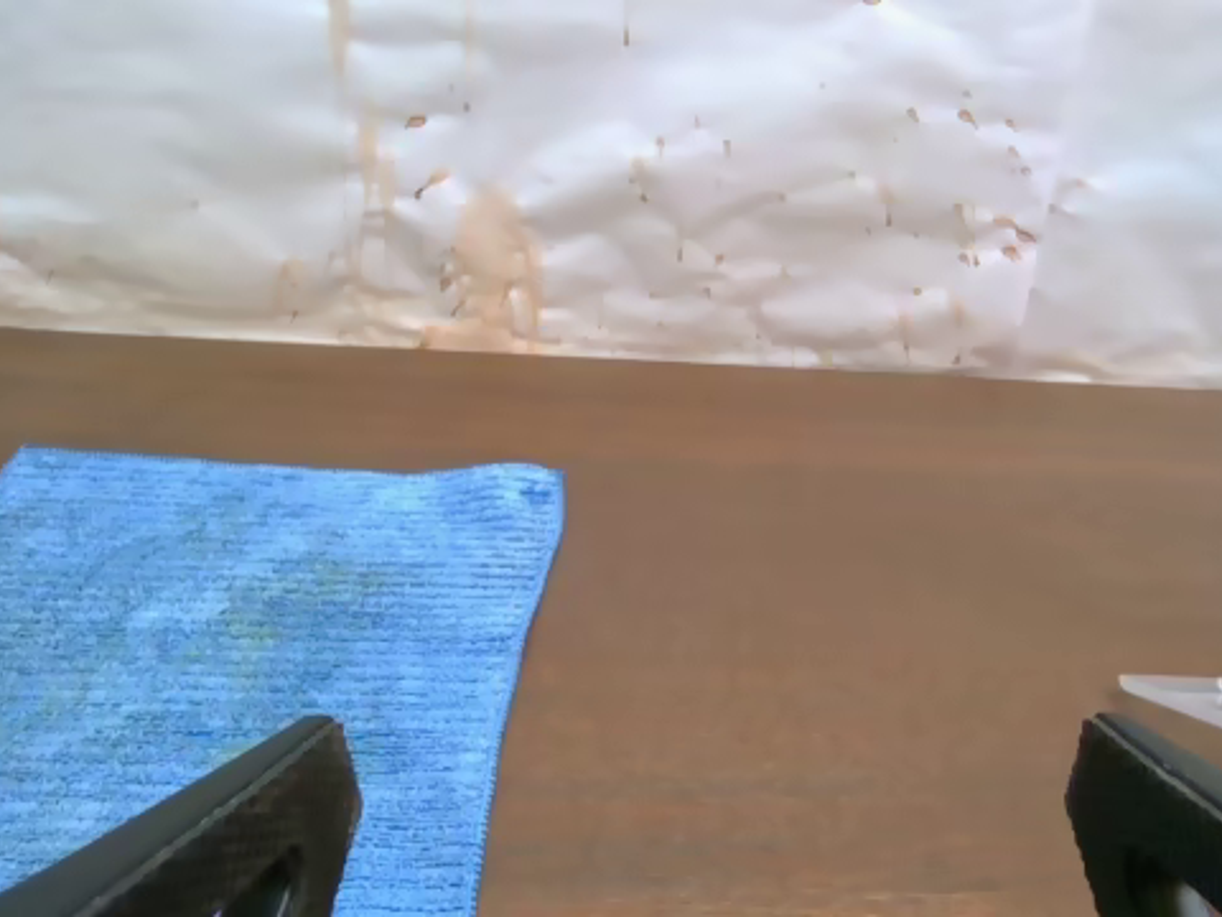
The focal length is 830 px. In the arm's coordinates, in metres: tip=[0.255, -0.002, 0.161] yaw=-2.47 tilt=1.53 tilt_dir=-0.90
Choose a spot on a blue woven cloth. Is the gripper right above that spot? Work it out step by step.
Blue woven cloth: at (179, 666)
Spot straight below the gripper: below the picture
Gap right in the picture ≈ -0.202 m
Gap up in the picture ≈ 0.162 m
Picture right, in the arm's axes = (cos(yaw), sin(yaw)) = (cos(-2.47), sin(-2.47)) = (-0.783, -0.622)
Picture up, in the arm's axes = (-sin(yaw), cos(yaw)) = (0.622, -0.783)
Move = gap right · picture right + gap up · picture up = -0.202 · (-0.783, -0.622) + 0.162 · (0.622, -0.783) = (0.259, -0.001) m
Target = tip + move = (0.255, -0.002) + (0.259, -0.001) = (0.514, -0.003) m
Length of the move = √(0.259² + (-0.001)²) = 0.259 m
Lined up (within 0.02 m)? 0.259 ≥ 0.02, so no
